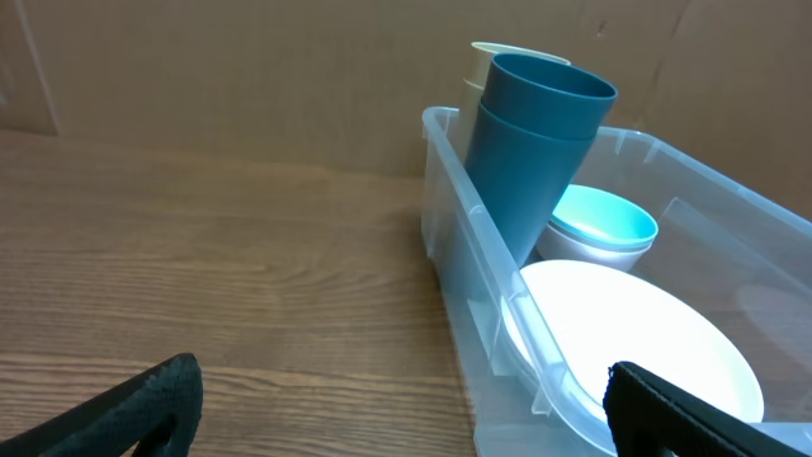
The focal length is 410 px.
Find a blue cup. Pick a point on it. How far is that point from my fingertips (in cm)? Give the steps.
Where the fingertips would meet: pixel (403, 375), depth ≈ 9.5 cm
Blue cup: pixel (548, 97), depth ≈ 25.5 cm
Ahead = object depth - fingertip depth = 25.5 - 9.5 = 16.0 cm
Right of the fingertips ≈ 8.8 cm
Down from the fingertips ≈ -11.6 cm
Distance = √(ahead² + right² + down²) = √(16.0² + 8.8² + (-11.6)²) = 21.6 cm
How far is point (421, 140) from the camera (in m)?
0.593
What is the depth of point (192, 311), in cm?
32.8
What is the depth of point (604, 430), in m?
0.135
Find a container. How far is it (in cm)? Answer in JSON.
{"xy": [728, 258], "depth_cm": 37.0}
